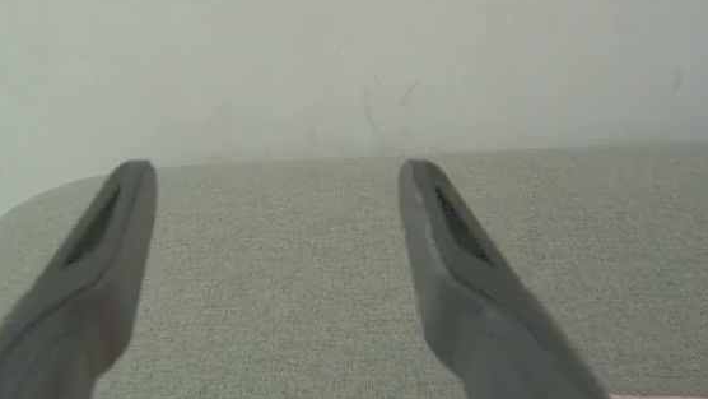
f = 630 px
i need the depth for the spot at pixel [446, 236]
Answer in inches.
3.5 in, roughly.
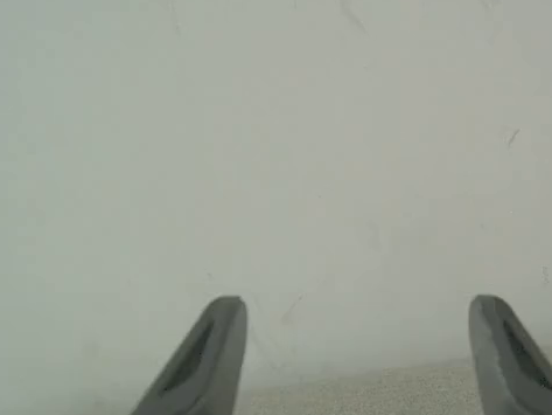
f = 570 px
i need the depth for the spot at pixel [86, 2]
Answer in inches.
17.3 in, roughly.
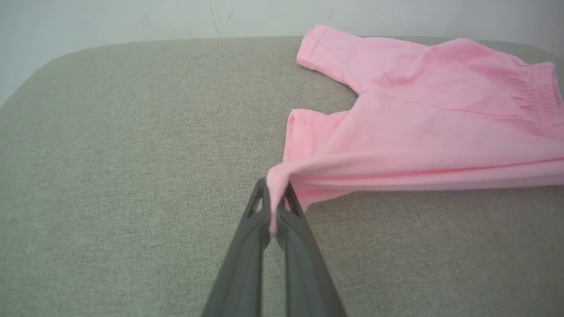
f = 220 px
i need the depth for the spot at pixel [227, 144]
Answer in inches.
8.0 in, roughly.
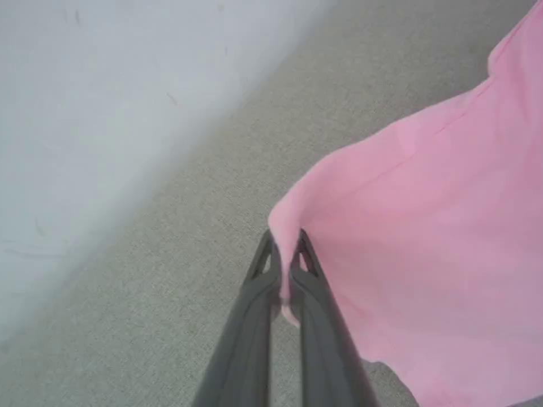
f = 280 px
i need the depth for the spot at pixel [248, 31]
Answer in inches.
15.3 in, roughly.
